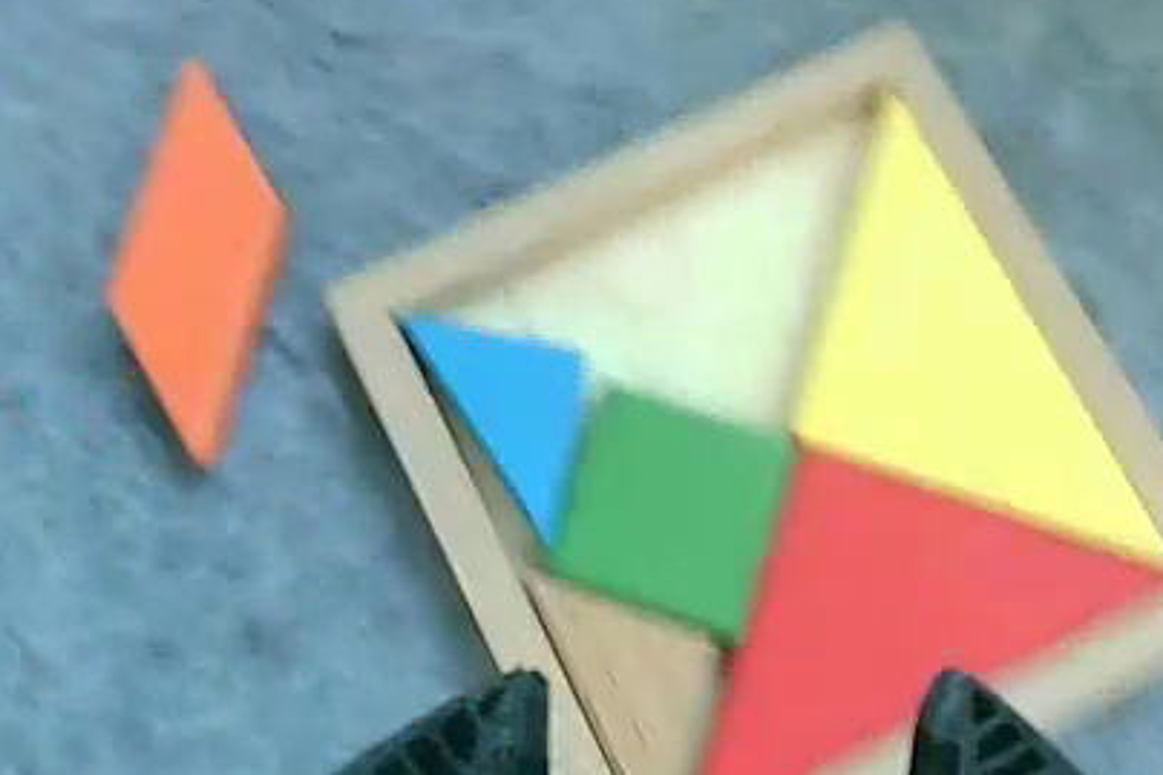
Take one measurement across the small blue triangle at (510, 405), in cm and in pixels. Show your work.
True span ≈ 2.4 cm
Endpoints: (471, 433), (582, 357)
Span in pixels = √((582 − 471)² + (433 − 357)²) = 135 px
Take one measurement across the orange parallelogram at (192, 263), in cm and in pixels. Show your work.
True span ≈ 2.7 cm
Endpoints: (120, 241), (271, 288)
Span in pixels = √((271 − 120)² + (288 − 241)²) = 158 px
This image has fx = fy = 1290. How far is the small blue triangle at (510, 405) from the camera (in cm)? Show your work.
Distance = focal length × true span / span in pixels = 1290 × 2.4 / 135 = 22.9 cm
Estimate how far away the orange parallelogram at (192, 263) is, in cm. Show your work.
Distance = focal length × true span / span in pixels = 1290 × 2.7 / 158 = 22.0 cm
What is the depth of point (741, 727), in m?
0.212
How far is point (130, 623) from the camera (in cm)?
22.3
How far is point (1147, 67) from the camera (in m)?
0.253
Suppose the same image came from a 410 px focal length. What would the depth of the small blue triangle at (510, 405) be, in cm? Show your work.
Distance = focal length × true span / span in pixels = 410 × 2.4 / 135 = 7.3 cm
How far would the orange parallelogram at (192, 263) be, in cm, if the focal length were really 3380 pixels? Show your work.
Distance = focal length × true span / span in pixels = 3380 × 2.7 / 158 = 57.8 cm
